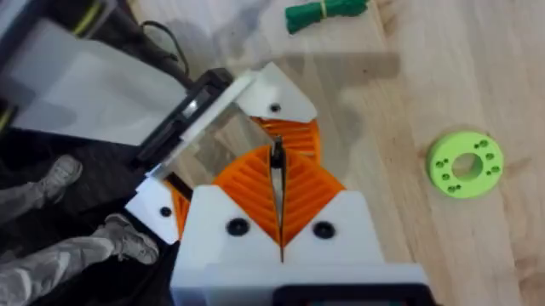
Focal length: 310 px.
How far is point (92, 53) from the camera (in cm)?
15.3
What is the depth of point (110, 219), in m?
1.429
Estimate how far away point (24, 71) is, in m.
0.132
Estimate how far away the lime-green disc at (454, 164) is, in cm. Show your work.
Actual size: about 9.2 cm
Edge pixels: (427, 164), (502, 164)
Size in the image = 502 - 427 = 75 px
Distance from the camera = focal length * actual size / size in the image = 310 * 9.2 / 75 = 38.0 cm
